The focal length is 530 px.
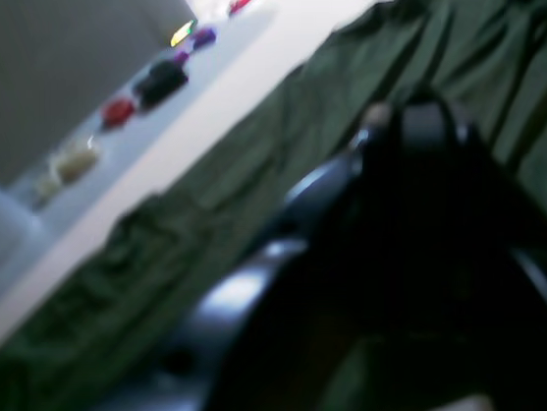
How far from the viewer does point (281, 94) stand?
636 mm

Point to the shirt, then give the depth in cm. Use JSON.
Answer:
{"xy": [467, 56], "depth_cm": 50.6}

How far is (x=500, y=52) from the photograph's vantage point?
19.09 inches

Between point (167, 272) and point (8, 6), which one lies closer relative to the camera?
point (167, 272)

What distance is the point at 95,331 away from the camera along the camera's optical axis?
494 mm

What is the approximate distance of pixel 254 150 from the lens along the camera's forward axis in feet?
1.88

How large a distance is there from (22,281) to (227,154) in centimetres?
24.4

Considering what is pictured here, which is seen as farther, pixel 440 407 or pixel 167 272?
pixel 167 272

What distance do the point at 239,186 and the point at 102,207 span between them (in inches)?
7.73

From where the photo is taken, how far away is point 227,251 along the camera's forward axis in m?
0.48

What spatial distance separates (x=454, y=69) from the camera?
0.50m

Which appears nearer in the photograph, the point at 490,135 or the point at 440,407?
the point at 440,407

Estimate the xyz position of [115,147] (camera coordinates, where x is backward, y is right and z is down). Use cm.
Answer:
(-77.6, -19.6, -7.6)

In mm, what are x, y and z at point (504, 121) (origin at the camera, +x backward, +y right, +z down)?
(-413, 189, -70)

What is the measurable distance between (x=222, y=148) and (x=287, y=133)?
0.255ft

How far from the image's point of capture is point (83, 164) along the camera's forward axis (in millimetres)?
781

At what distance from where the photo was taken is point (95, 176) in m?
0.74

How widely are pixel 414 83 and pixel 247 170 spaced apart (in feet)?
0.61
